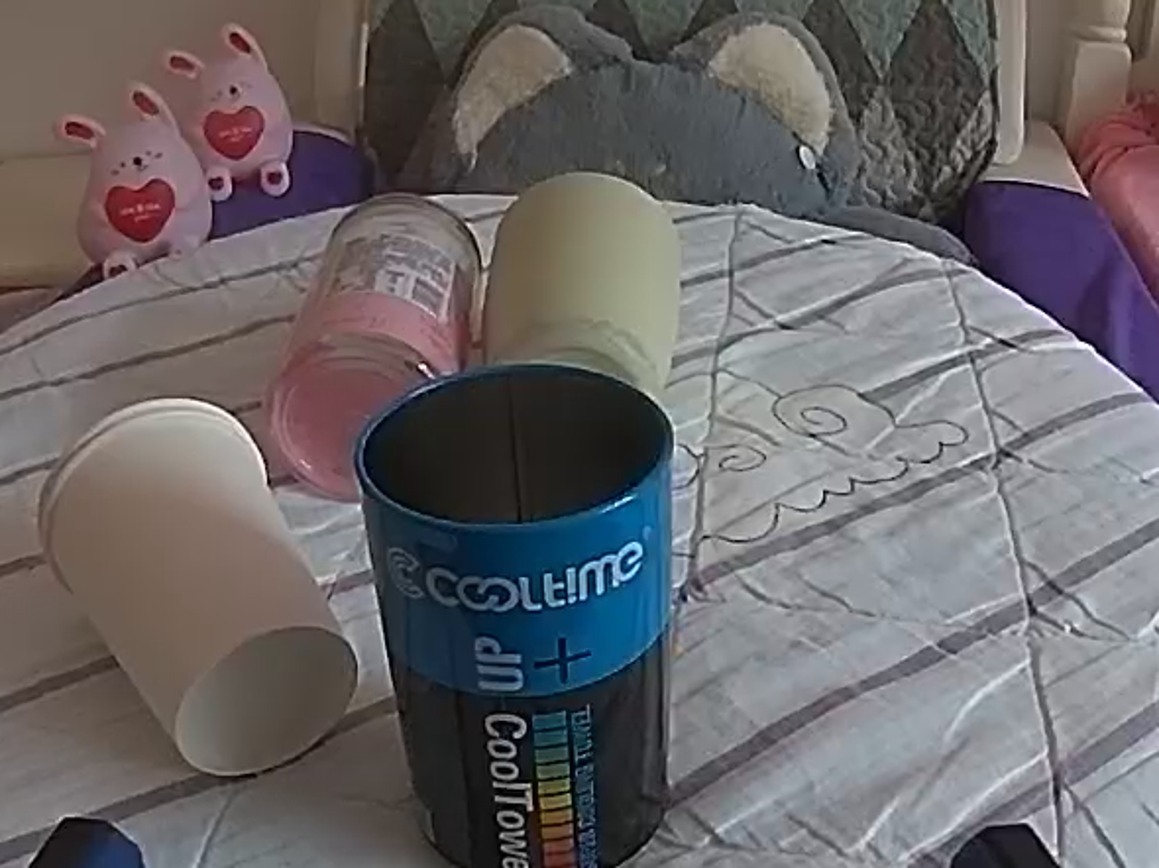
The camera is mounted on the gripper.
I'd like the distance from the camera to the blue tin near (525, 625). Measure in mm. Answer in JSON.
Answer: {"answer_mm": 238}
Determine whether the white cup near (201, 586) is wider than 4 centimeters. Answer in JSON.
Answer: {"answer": true}
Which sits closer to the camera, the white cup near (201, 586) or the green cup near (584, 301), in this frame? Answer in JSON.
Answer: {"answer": "white cup"}
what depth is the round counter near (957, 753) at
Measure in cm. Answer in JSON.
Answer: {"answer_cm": 31.0}
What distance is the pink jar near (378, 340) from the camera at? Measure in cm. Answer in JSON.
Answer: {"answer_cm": 40.0}
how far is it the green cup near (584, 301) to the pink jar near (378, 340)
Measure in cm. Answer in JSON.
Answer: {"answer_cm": 7.5}
